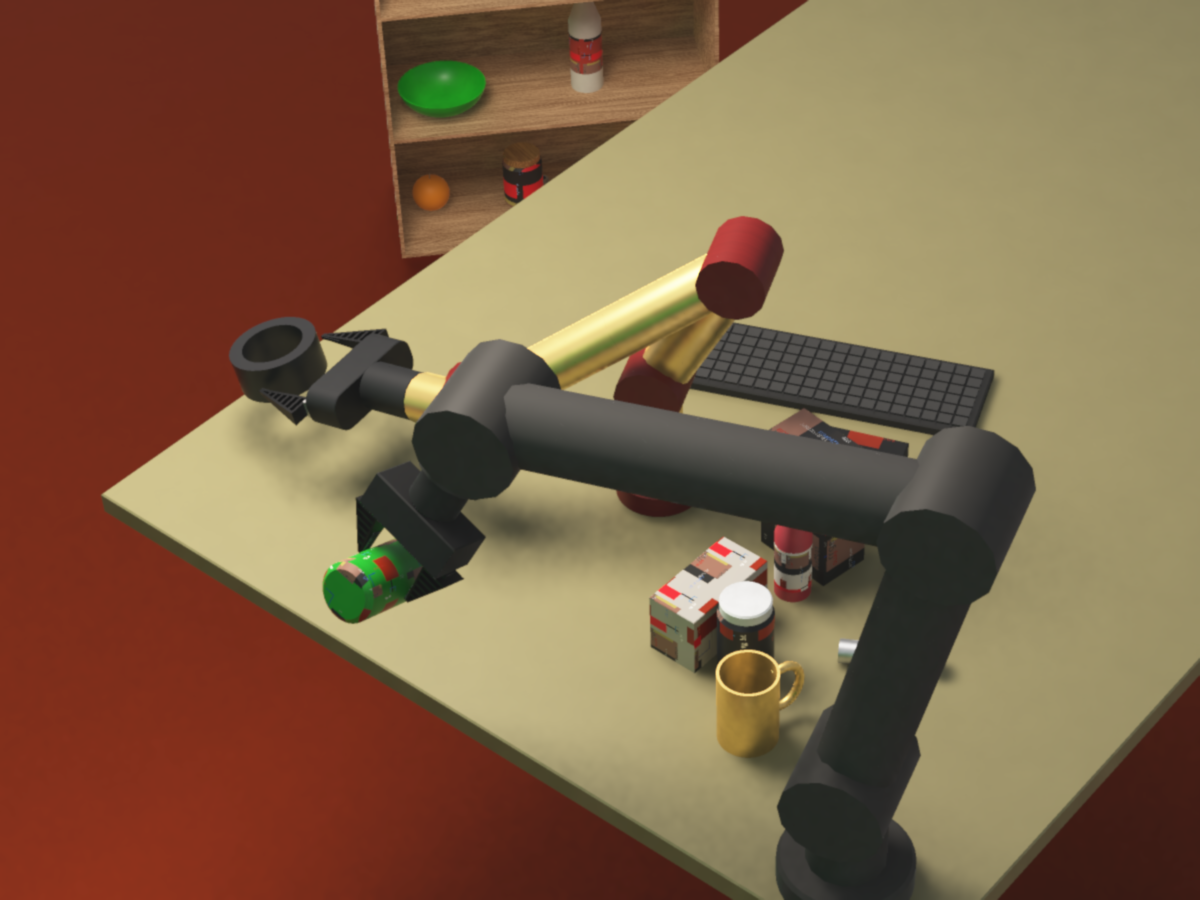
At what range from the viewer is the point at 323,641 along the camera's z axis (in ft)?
9.397

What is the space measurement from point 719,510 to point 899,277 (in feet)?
3.560

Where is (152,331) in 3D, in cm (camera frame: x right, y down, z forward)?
(-81.4, -21.6, 464.1)

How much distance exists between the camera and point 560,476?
2.387 meters

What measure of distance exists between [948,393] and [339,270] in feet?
6.272

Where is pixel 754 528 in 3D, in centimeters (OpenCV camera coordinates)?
(17.9, 9.1, 295.3)

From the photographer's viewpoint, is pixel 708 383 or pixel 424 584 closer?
pixel 424 584

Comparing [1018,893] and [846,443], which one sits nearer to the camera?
[846,443]

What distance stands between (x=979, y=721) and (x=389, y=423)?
840 mm

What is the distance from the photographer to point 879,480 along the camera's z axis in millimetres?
2192

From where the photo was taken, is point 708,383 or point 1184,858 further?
point 1184,858

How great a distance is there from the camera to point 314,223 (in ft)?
16.008

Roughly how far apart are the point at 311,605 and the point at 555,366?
39.1 cm

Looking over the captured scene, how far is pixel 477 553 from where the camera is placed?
9.635 feet

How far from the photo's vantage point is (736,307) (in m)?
2.743

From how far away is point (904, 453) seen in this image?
2.924 m

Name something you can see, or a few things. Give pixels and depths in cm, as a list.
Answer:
- mug [751, 701]: 262.8 cm
- jar [370, 582]: 249.2 cm

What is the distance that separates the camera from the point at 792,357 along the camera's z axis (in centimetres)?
316.2
